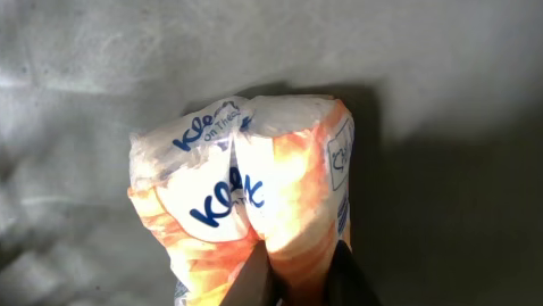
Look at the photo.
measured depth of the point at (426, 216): 4 inches
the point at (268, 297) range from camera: 3 inches
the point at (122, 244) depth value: 5 inches
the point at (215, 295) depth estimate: 4 inches
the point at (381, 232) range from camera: 4 inches
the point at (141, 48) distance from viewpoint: 4 inches
